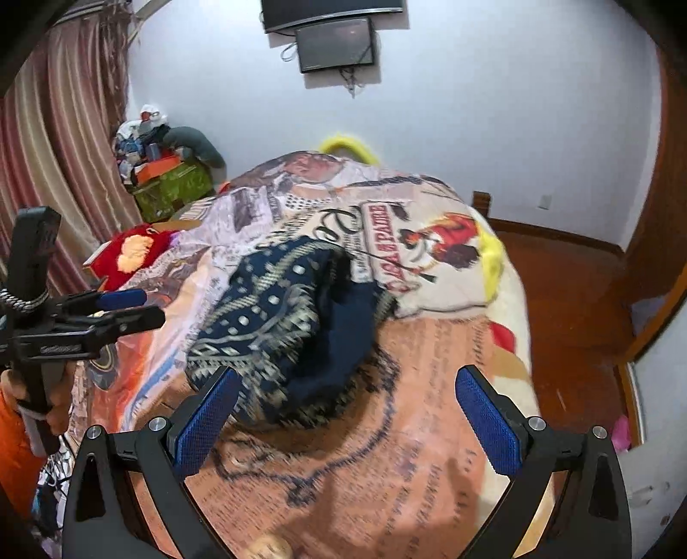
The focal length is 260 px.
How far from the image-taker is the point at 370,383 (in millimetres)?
282

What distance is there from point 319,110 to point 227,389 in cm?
156.8

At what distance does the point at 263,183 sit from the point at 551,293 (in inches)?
54.40

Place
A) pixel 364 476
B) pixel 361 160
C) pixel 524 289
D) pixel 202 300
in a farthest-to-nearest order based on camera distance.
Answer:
pixel 361 160 > pixel 524 289 > pixel 202 300 > pixel 364 476

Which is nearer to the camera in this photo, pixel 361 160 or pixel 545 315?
pixel 545 315

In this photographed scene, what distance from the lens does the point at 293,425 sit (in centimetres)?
24.4

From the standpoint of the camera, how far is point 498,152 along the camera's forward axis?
1.158m

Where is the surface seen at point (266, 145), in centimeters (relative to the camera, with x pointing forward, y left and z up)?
(144.8, 51.0, 92.8)

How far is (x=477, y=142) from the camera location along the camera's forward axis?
1.163 m

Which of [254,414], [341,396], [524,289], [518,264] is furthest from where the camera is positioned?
[518,264]

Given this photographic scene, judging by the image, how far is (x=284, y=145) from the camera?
4.700 ft

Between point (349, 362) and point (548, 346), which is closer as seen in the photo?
point (349, 362)

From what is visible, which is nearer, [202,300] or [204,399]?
[204,399]

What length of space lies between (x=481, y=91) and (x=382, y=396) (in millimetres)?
1493

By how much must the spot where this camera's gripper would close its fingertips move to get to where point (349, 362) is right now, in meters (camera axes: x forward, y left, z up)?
(0.107, -0.002, -0.029)

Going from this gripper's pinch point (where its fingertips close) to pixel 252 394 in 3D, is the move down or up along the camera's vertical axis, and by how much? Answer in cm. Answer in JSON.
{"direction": "down", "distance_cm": 4.1}

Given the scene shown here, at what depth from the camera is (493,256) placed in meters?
0.450

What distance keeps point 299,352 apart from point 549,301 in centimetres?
132.7

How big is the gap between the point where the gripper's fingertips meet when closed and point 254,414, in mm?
104

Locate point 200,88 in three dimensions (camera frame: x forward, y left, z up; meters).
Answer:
(1.168, 0.976, 1.351)

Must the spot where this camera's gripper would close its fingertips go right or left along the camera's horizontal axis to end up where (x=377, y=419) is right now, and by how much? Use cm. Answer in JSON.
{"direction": "right", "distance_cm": 3.1}

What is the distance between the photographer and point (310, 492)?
7.18 inches

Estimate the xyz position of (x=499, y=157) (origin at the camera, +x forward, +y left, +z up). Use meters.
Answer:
(1.176, -0.870, 0.758)

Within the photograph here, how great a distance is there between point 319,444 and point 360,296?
177 mm

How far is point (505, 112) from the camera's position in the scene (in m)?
0.979

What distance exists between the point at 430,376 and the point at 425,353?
0.030m

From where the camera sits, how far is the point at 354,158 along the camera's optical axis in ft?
4.571
